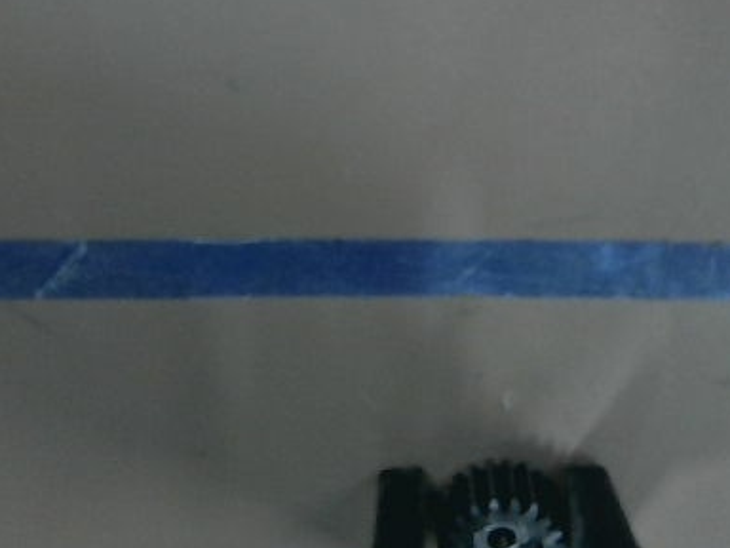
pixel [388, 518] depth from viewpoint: 13.9 centimetres.
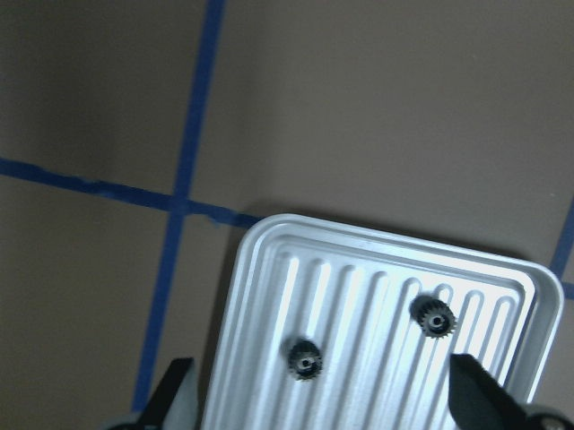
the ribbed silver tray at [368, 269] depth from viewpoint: 25.2 centimetres.
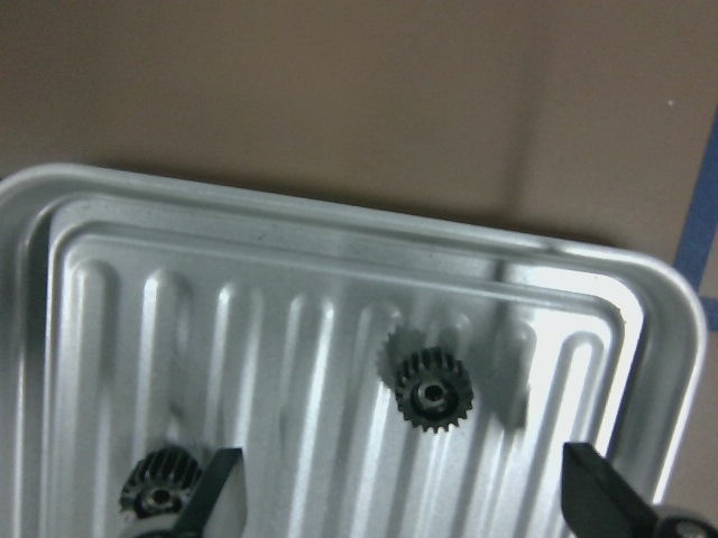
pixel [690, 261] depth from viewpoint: 15.1 centimetres.
